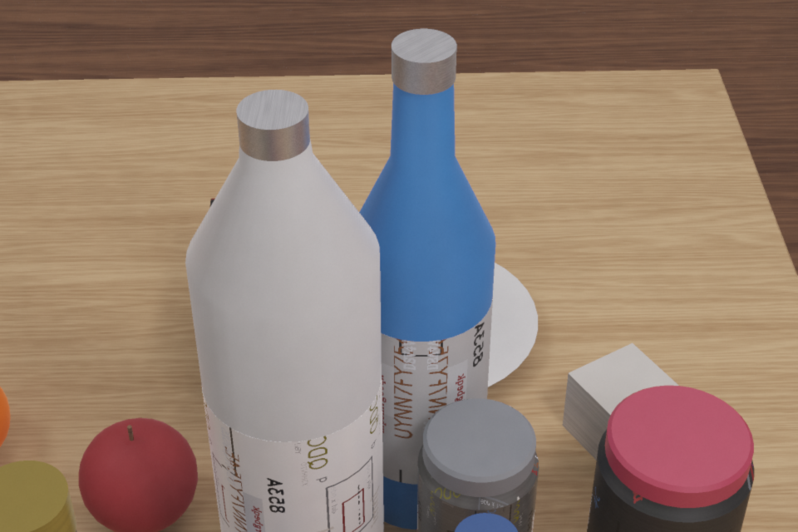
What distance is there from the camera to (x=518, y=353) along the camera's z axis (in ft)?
2.911

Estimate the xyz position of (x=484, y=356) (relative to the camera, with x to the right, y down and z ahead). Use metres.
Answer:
(0.046, 0.048, 0.733)

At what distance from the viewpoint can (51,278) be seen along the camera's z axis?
0.965 meters

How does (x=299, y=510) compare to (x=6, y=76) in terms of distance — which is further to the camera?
(x=6, y=76)

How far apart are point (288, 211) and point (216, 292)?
50mm

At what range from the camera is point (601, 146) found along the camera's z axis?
1.086 metres

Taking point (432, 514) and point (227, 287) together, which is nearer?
point (227, 287)

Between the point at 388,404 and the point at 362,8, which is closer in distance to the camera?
the point at 388,404

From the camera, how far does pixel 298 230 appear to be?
58.2cm

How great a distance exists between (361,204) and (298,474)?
405 millimetres

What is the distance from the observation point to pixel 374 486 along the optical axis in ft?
2.289

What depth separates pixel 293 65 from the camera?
242.7cm

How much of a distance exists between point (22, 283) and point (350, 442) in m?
0.396

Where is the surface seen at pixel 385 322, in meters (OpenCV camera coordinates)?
(-0.007, 0.028, 0.695)

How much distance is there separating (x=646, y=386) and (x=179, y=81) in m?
0.529

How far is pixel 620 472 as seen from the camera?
67.0 centimetres

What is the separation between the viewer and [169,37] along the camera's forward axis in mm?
2499
